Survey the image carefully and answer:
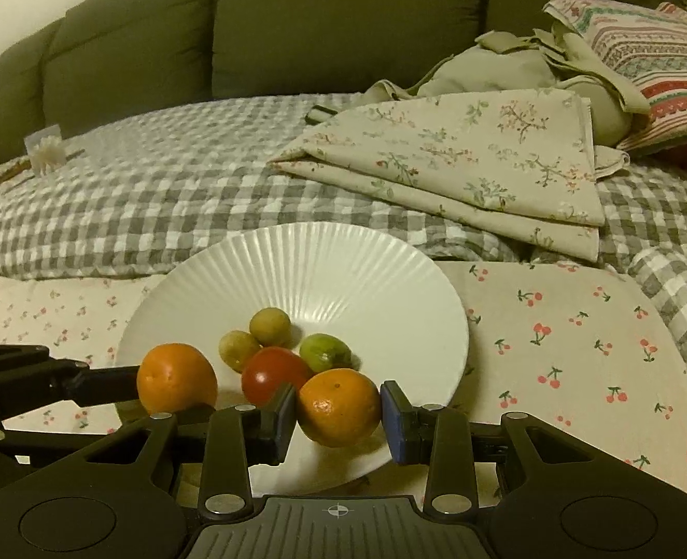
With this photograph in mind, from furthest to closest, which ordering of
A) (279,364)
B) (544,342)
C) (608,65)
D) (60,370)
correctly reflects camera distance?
(608,65) → (544,342) → (279,364) → (60,370)

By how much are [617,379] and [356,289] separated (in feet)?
0.60

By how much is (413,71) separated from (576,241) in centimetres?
51.9

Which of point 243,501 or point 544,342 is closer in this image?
point 243,501

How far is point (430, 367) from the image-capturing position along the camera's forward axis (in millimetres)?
196

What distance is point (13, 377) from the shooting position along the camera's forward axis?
0.385 ft

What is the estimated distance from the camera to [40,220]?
0.36m

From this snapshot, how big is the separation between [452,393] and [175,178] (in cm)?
34.1

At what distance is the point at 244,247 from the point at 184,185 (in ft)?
0.41

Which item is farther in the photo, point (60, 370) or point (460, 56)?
point (460, 56)

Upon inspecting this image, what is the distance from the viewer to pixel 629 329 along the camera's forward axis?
0.20 metres

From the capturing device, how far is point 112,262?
335mm

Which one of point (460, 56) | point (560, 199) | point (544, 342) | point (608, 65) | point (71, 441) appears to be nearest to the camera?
point (71, 441)

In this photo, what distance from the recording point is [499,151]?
36.3cm

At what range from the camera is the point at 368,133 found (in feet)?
1.29

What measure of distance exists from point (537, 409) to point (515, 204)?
0.557 ft

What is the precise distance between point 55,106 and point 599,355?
1.26m

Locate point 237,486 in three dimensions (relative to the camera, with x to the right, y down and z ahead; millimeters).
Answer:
(-19, 37, 61)

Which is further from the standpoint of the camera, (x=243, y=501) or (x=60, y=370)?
(x=60, y=370)

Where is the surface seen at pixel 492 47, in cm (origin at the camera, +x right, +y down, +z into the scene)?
(24.3, -38.1, 51.6)

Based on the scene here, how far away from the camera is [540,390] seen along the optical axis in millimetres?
201

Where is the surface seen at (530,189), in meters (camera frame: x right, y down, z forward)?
(0.163, -0.080, 0.305)

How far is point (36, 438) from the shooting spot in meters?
0.10
